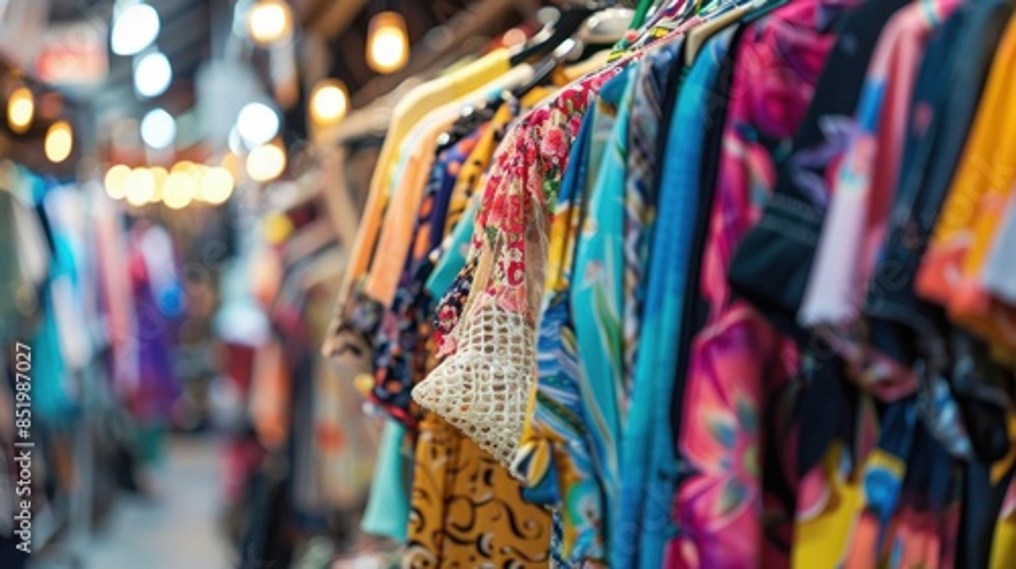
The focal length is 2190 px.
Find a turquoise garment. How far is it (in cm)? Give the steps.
Pixel: (604, 287)
Edge pixels: (608, 551), (612, 80)
Size in pixels = sqrt((612 - 608)^2 + (551 - 80)^2) = 471 px
True size: about 61.6 cm
Distance from the camera = focal length * true size / size in pixels = 2190 * 61.6 / 471 = 286.4 cm
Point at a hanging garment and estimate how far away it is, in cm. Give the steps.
Pixel: (561, 391)
Edge pixels: (569, 561), (586, 118)
Size in pixels = sqrt((586 - 569)^2 + (561 - 118)^2) = 443 px
True size: about 58.4 cm
Distance from the camera = focal length * true size / size in pixels = 2190 * 58.4 / 443 = 288.7 cm
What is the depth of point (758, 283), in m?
2.496
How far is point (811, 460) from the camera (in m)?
2.582
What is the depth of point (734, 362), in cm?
259.5
